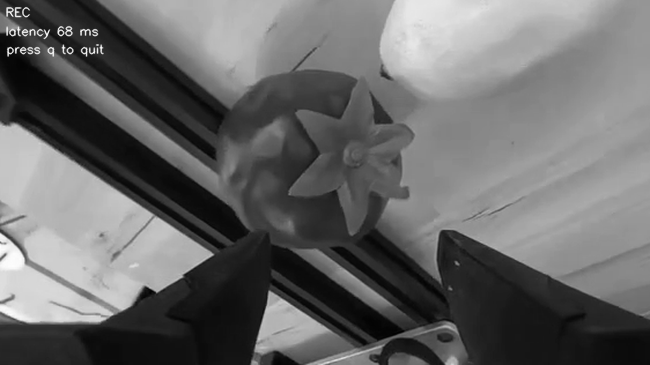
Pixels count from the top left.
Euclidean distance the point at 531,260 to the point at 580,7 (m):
0.154
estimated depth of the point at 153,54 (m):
0.166
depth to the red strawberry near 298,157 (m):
0.118
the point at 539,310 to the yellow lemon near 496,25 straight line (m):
0.070
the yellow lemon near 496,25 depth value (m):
0.095
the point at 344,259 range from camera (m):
0.201
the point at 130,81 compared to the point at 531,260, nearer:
point at 130,81
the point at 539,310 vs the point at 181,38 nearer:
point at 539,310
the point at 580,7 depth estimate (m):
0.090
